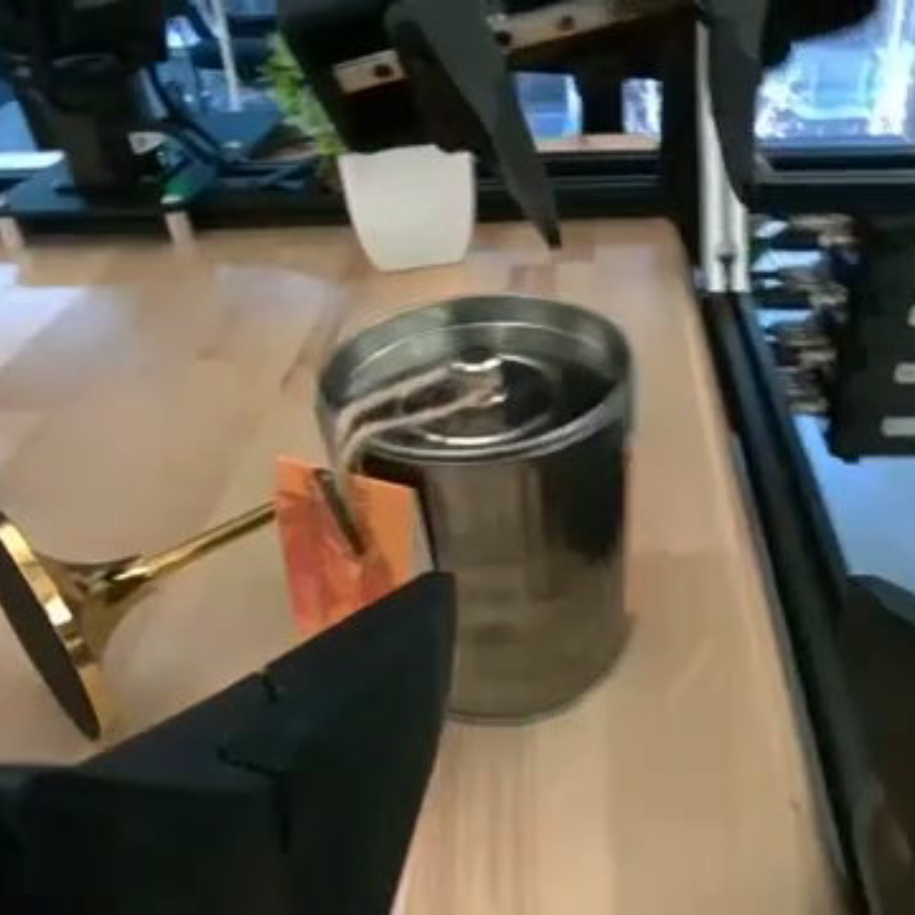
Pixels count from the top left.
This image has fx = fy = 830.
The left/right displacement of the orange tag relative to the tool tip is 0.063 m left.
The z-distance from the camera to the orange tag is 0.190 m.
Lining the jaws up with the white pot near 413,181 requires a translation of 0.092 m left and 0.048 m up.
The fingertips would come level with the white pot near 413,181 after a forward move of 0.351 m.
